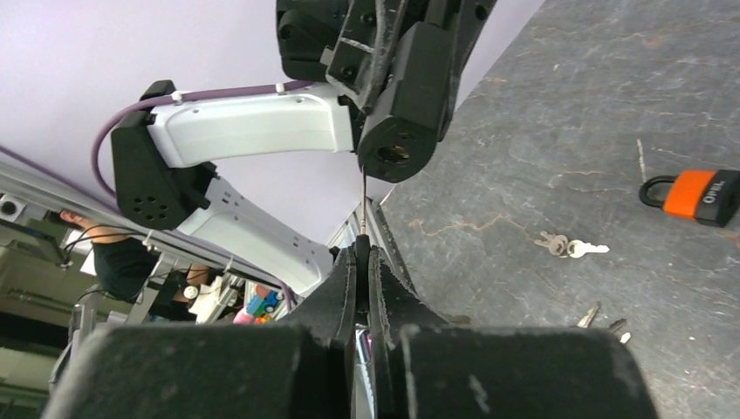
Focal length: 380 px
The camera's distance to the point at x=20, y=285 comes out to 431 centimeters.
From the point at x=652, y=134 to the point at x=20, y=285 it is 590 centimeters.
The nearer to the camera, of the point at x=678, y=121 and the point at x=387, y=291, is the point at x=387, y=291.
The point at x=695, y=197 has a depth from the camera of 31 centimeters.
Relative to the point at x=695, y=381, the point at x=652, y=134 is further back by 11 centimeters.
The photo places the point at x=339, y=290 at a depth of 10 centimeters.
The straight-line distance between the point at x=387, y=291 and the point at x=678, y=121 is 42 centimeters.
